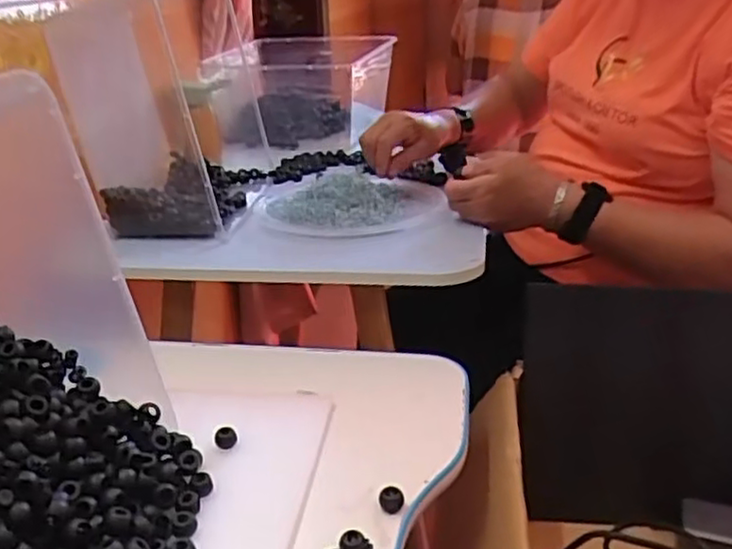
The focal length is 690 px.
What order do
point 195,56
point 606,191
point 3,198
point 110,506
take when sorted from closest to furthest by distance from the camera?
point 110,506 < point 3,198 < point 606,191 < point 195,56

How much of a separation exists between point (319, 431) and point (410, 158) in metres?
0.45

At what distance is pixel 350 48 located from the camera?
1.43 m

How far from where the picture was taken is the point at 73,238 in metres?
0.73

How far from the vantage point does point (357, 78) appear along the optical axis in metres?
1.15

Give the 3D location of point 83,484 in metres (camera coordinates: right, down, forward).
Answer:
(-0.189, 0.140, 0.450)

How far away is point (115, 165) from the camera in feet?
3.26

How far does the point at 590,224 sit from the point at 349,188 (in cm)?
28.0

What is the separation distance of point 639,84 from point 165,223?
1.860 feet

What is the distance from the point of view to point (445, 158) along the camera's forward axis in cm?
94.4

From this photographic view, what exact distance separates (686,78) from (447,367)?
1.306 ft

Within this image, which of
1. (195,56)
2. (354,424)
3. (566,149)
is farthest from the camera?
(195,56)

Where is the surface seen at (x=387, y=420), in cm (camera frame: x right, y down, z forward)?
(1.8, 12.5, 59.1)

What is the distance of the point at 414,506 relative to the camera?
1.621 ft

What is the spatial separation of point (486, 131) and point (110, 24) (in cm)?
57.3

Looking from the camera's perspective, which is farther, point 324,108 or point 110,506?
point 324,108

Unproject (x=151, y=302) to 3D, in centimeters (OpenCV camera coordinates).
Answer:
(-26.7, 3.5, 84.1)

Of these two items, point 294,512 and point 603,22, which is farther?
point 603,22

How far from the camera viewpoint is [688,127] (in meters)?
0.75

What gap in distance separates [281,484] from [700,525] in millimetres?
448

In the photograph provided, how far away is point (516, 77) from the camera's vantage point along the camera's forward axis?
3.210 ft

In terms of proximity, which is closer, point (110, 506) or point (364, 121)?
point (110, 506)

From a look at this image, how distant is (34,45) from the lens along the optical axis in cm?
76.3
